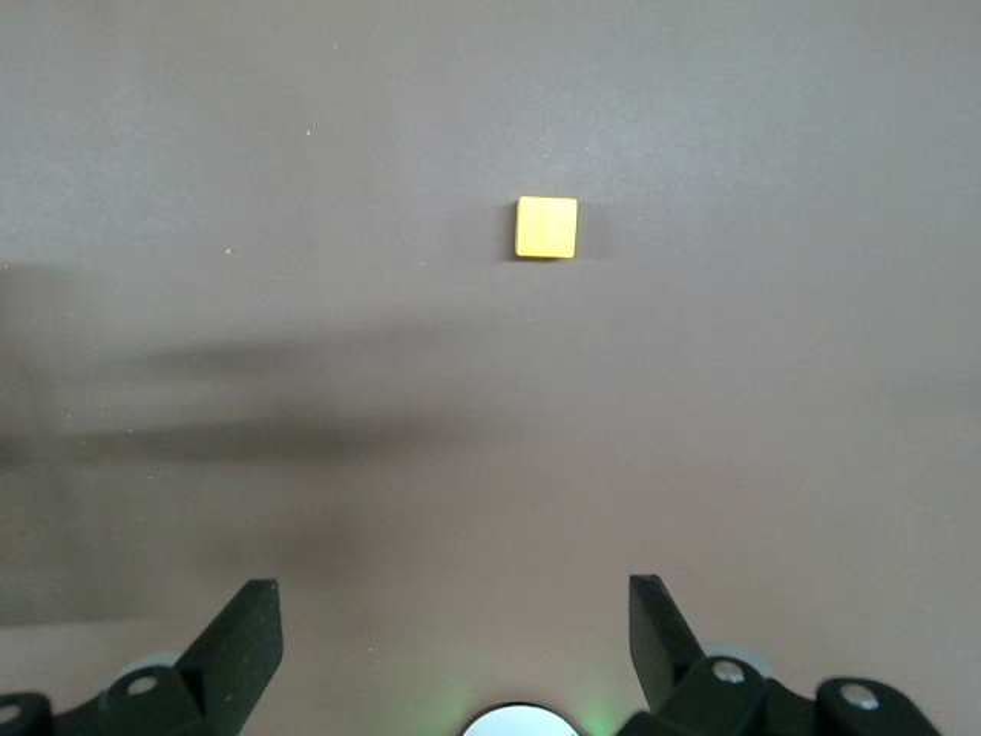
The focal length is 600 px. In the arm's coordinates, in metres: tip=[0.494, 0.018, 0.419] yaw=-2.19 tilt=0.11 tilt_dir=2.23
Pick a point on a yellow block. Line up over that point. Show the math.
Yellow block: at (546, 218)
Where the gripper would land: (492, 335)
Error right in the image ≈ 0.049 m
Error up in the image ≈ 0.109 m
Image right, in the arm's axes = (cos(yaw), sin(yaw)) = (cos(-2.19), sin(-2.19)) = (-0.580, -0.814)
Image up, in the arm's axes = (-sin(yaw), cos(yaw)) = (0.814, -0.580)
Move = error right × image right + error up × image up = 0.049 × (-0.580, -0.814) + 0.109 × (0.814, -0.580) = (0.060, -0.103) m
New position = tip + move = (0.494, 0.018) + (0.060, -0.103) = (0.554, -0.085) m
Distance to move = √(0.060² + (-0.103)²) = 0.119 m
Lined up before the move (within 0.02 m)? 0.119 ≥ 0.02, so no
